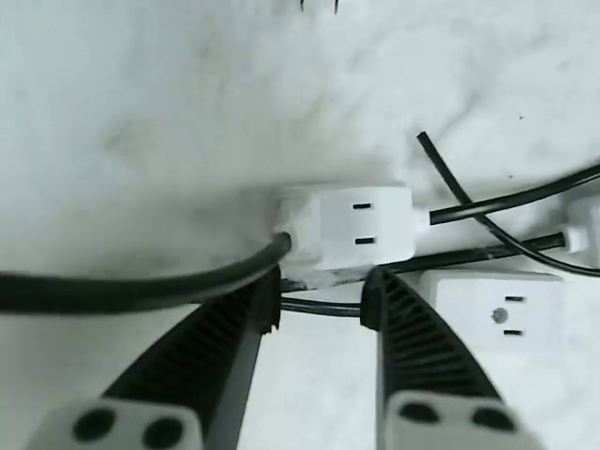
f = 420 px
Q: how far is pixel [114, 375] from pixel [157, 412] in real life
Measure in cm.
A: 9.5 centimeters
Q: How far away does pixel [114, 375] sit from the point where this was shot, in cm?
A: 15.7 centimeters
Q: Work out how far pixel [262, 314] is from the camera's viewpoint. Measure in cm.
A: 12.3 centimeters
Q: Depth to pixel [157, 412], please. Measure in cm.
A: 7.6 centimeters
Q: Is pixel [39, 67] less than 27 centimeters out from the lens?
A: yes
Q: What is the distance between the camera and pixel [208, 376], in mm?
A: 89 millimeters
